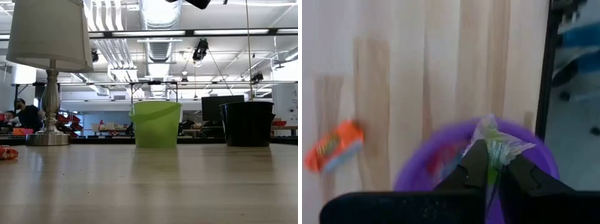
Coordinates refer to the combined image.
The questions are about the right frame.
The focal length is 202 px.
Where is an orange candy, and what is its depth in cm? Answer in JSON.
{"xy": [334, 146], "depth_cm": 24.9}
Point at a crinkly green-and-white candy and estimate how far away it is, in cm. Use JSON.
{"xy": [494, 144], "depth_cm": 9.8}
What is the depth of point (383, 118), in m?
0.27
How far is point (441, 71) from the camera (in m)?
0.28
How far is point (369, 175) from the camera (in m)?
0.28
